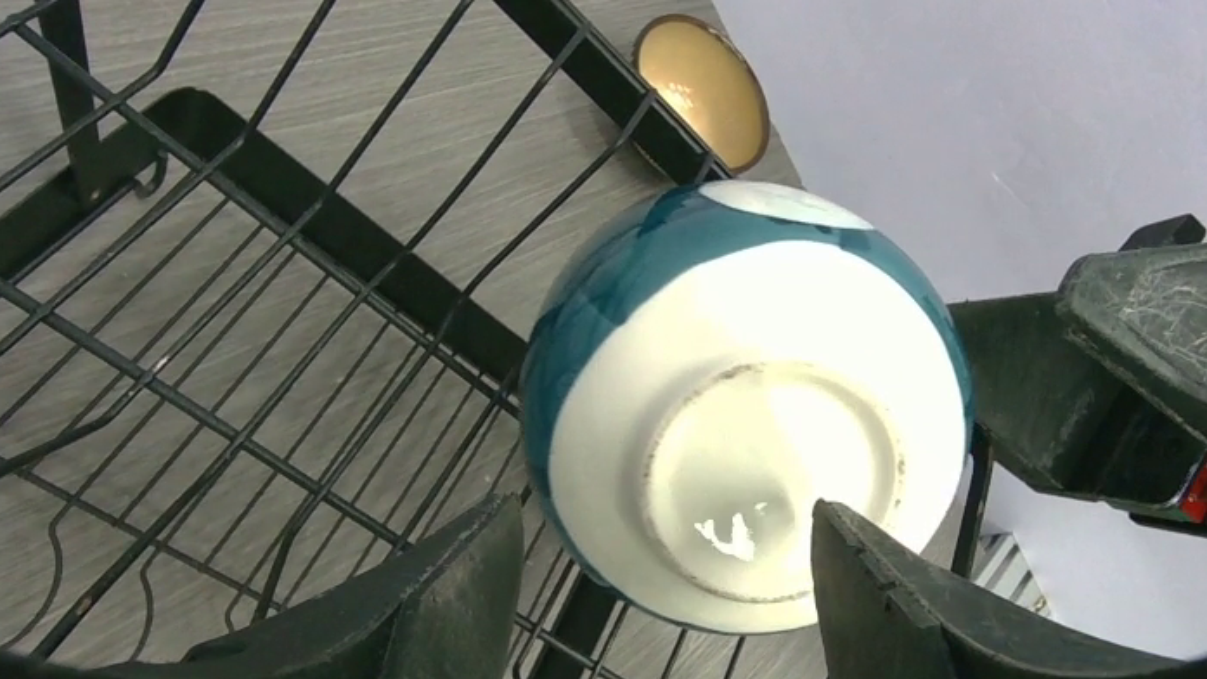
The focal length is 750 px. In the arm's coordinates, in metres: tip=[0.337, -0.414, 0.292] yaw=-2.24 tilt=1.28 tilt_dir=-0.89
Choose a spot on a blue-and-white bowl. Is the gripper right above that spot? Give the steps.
Blue-and-white bowl: pixel (745, 371)
Where the gripper would land: (664, 510)
Offset right in the picture ≈ 0.005 m
Offset up in the picture ≈ 0.024 m
Picture right, in the arm's axes = (cos(yaw), sin(yaw)) = (cos(-2.24), sin(-2.24)) = (-0.620, -0.784)
Picture up, in the arm's axes = (-sin(yaw), cos(yaw)) = (0.784, -0.620)
Move = offset right × picture right + offset up × picture up = 0.005 × (-0.620, -0.784) + 0.024 × (0.784, -0.620) = (0.016, -0.019) m
Target = tip + move = (0.337, -0.414) + (0.016, -0.019) = (0.353, -0.433) m
Length of the move = √(0.016² + (-0.019)²) = 0.025 m
Lined up (within 0.02 m)? 0.025 ≥ 0.02, so no
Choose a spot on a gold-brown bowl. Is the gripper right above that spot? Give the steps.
Gold-brown bowl: pixel (690, 61)
Where the gripper would land: (664, 510)
Offset right in the picture ≈ 0.161 m
Offset up in the picture ≈ 0.368 m
Picture right, in the arm's axes = (cos(yaw), sin(yaw)) = (cos(-2.24), sin(-2.24)) = (-0.620, -0.784)
Picture up, in the arm's axes = (-sin(yaw), cos(yaw)) = (0.784, -0.620)
Move = offset right × picture right + offset up × picture up = 0.161 × (-0.620, -0.784) + 0.368 × (0.784, -0.620) = (0.189, -0.354) m
Target = tip + move = (0.337, -0.414) + (0.189, -0.354) = (0.526, -0.768) m
Length of the move = √(0.189² + (-0.354)²) = 0.401 m
Lined up (within 0.02 m)? 0.401 ≥ 0.02, so no
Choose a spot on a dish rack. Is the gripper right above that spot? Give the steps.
Dish rack: pixel (149, 451)
Where the gripper would land: (664, 510)
Offset right in the picture ≈ -0.088 m
Offset up in the picture ≈ 0.061 m
Picture right, in the arm's axes = (cos(yaw), sin(yaw)) = (cos(-2.24), sin(-2.24)) = (-0.620, -0.784)
Picture up, in the arm's axes = (-sin(yaw), cos(yaw)) = (0.784, -0.620)
Move = offset right × picture right + offset up × picture up = -0.088 × (-0.620, -0.784) + 0.061 × (0.784, -0.620) = (0.102, 0.031) m
Target = tip + move = (0.337, -0.414) + (0.102, 0.031) = (0.439, -0.383) m
Length of the move = √(0.102² + 0.031²) = 0.107 m
Lined up (within 0.02 m)? 0.107 ≥ 0.02, so no
